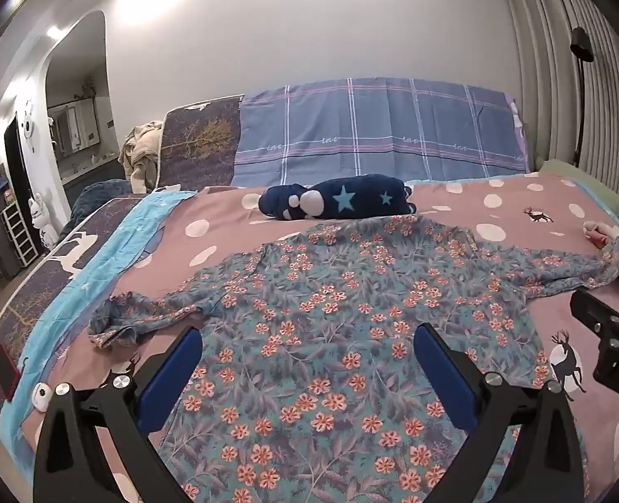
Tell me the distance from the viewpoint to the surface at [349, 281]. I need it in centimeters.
About 35.4 centimeters.
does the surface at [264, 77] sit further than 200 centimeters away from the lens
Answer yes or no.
No.
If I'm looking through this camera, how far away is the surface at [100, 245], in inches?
I'd estimate 21.9 inches.
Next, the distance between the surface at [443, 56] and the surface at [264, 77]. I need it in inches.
The distance is about 38.3 inches.
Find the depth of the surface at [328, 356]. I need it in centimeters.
The camera is 24.0 centimeters from the surface at [328, 356].
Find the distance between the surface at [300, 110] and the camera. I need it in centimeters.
That's 104.6 centimeters.
